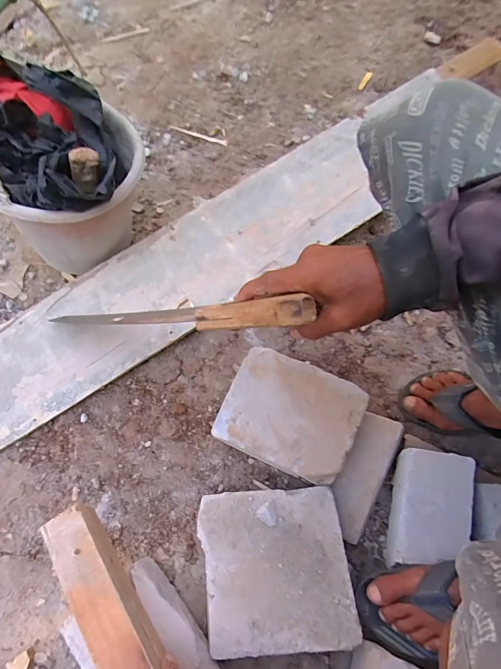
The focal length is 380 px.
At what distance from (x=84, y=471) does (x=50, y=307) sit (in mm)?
295

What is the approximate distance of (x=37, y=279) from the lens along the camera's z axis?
0.720 meters

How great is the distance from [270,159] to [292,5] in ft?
1.849

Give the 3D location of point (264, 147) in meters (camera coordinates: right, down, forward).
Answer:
(0.020, -0.426, 0.955)

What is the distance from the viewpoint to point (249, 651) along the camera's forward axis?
42.6 cm

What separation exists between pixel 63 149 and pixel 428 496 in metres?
0.702

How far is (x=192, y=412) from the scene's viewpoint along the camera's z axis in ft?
2.144

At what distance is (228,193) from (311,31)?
0.669 m

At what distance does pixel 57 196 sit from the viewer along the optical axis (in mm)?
516

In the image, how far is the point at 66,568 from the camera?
0.389m

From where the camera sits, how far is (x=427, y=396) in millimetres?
646

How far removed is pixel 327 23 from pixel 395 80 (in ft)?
0.873

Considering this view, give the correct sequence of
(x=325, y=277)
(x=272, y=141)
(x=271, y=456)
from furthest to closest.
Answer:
(x=272, y=141)
(x=271, y=456)
(x=325, y=277)

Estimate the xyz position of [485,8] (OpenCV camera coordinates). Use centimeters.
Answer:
(61.3, -85.9, 121.5)

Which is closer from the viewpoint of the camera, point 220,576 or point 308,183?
point 220,576

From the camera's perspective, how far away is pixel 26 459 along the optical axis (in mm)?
577

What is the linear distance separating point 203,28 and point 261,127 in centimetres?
39.0

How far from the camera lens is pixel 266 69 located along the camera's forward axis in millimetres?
1080

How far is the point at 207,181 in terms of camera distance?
88.6cm

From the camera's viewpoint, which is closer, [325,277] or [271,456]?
[325,277]

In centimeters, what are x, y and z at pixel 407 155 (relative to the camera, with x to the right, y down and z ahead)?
(13.9, -15.9, 39.0)

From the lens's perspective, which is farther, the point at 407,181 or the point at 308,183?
the point at 308,183

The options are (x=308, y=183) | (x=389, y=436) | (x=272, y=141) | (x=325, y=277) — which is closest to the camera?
(x=325, y=277)
